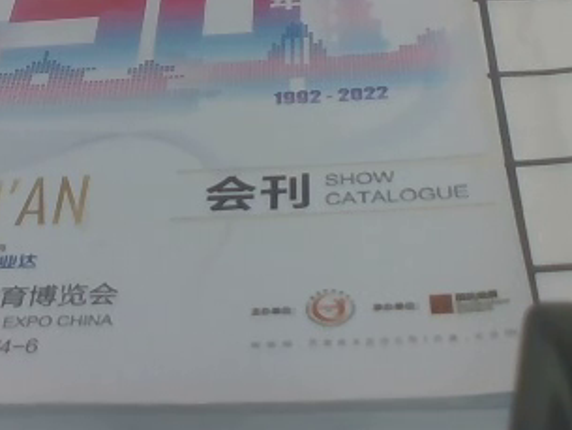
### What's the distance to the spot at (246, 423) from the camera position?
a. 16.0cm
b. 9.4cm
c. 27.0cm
c.

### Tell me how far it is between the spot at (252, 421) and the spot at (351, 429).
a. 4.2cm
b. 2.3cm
b.

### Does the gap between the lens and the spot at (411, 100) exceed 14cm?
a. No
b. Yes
b.

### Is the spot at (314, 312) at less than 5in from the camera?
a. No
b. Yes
a.

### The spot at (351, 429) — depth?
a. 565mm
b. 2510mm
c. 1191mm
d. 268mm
d.

